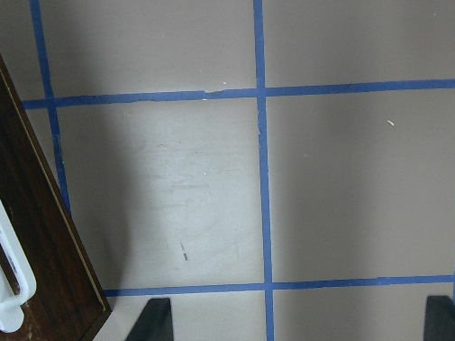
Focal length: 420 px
Q1. What lateral correction lines the TCP up with the handle?
[A] right: 23.4cm [B] left: 23.4cm
A1. [B] left: 23.4cm

Q2. tcp to the handle along the approach axis, how far
[A] 9.9cm [B] 16.9cm
A2. [B] 16.9cm

